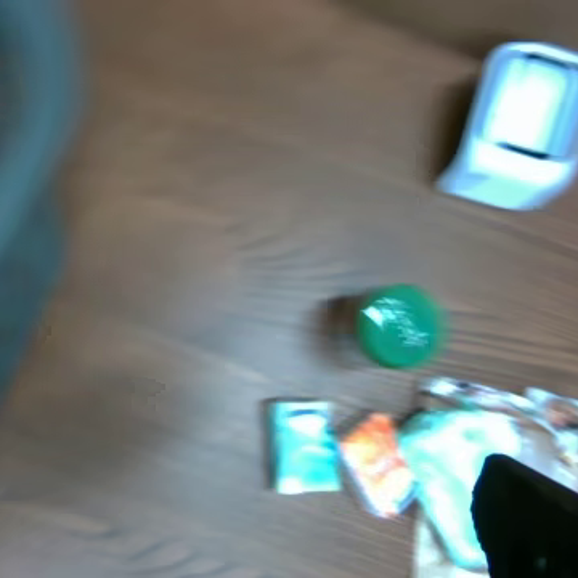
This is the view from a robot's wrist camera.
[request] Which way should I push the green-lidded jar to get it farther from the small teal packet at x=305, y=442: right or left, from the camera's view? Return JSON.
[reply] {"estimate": "right"}
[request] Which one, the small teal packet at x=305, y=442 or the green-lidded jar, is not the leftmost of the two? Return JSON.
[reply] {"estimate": "the green-lidded jar"}
